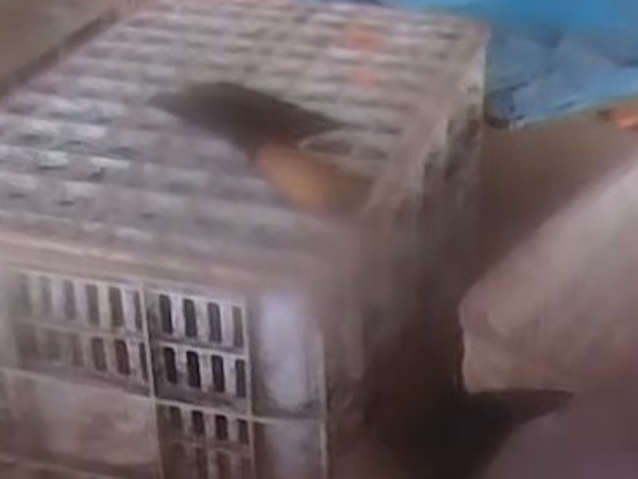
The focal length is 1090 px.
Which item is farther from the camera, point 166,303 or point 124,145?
point 124,145

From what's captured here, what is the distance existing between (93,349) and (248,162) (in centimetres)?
16.1

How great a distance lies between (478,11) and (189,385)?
1371 millimetres

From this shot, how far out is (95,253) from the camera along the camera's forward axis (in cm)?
67.2

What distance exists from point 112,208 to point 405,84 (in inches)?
10.96

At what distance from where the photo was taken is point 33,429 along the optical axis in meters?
0.762

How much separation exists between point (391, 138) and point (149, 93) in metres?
0.206

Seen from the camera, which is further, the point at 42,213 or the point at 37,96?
the point at 37,96

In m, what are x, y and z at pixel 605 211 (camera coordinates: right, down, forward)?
(0.184, -0.018, 0.697)

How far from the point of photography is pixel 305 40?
38.33 inches

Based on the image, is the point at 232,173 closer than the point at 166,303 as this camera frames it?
No

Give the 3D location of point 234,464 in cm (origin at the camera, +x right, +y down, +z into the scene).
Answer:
(-5.4, 14.5, 71.3)

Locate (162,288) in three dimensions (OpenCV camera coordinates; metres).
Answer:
(-0.093, 0.029, 0.657)

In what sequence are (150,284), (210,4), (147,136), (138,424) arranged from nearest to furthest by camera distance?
(150,284) → (138,424) → (147,136) → (210,4)

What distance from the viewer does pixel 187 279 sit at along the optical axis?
0.652 metres

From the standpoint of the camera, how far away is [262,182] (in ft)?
2.380

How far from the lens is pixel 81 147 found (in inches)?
30.98

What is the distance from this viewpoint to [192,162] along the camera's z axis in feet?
2.525

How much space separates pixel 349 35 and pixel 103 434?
436 mm

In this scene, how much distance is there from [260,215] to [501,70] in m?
0.911

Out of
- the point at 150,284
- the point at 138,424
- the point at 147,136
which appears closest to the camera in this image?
the point at 150,284

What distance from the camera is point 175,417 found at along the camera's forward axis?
709mm

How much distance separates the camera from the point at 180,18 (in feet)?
3.306
